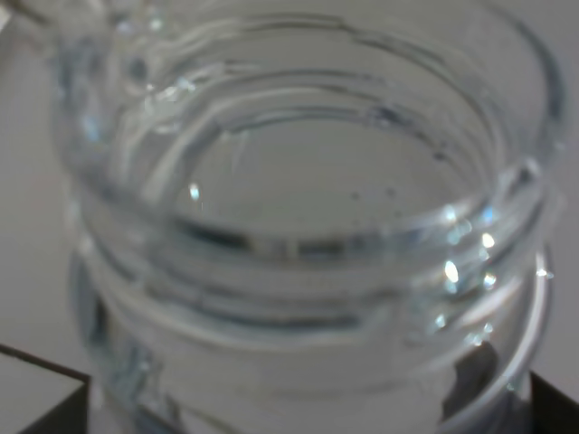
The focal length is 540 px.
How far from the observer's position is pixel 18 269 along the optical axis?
0.297 metres

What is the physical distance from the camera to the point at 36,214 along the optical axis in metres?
0.308

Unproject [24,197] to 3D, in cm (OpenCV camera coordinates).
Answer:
(-14.9, -1.3, 31.2)

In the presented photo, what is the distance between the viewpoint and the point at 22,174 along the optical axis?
0.316 metres

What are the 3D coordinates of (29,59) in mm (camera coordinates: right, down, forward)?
(-155, -97, 330)

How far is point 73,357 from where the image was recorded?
0.282 m

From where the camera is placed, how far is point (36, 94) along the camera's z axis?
32.9 cm

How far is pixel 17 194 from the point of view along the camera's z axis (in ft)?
1.023

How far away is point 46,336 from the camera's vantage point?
11.22 inches

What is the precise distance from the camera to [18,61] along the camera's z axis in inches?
13.01

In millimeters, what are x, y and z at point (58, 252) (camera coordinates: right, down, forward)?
(-125, 18, 301)

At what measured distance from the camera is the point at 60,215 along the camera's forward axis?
30.7cm
